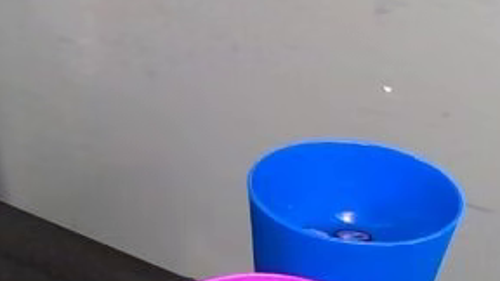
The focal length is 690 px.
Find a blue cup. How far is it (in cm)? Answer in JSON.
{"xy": [360, 217], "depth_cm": 23.7}
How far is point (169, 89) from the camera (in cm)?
73.7
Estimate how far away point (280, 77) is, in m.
0.653
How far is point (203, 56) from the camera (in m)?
0.691
